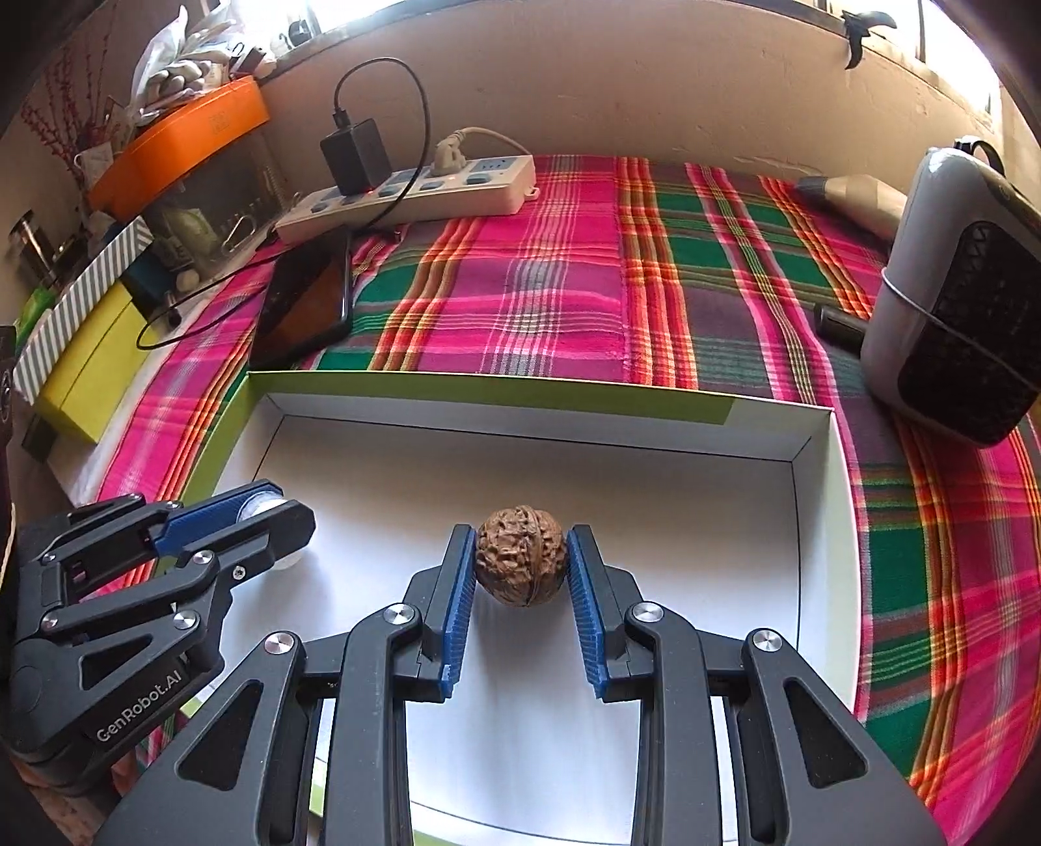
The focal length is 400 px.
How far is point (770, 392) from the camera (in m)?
0.152
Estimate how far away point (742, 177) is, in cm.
27.7
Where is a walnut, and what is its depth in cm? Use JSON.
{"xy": [522, 553], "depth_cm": 10.9}
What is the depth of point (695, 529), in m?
0.125
